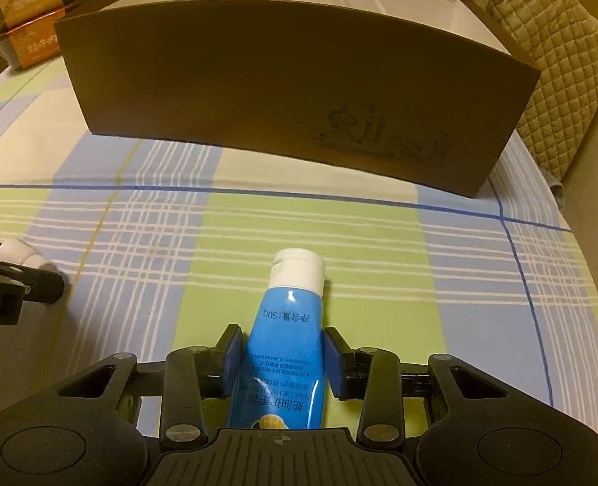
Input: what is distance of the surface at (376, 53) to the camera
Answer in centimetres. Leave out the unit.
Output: 16.9
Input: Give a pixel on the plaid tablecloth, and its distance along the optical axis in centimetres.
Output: (327, 222), 21.8cm
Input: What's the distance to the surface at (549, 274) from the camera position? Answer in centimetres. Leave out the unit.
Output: 20.5
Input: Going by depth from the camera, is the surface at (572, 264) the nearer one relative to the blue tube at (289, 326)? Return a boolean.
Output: False
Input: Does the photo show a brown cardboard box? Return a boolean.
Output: True
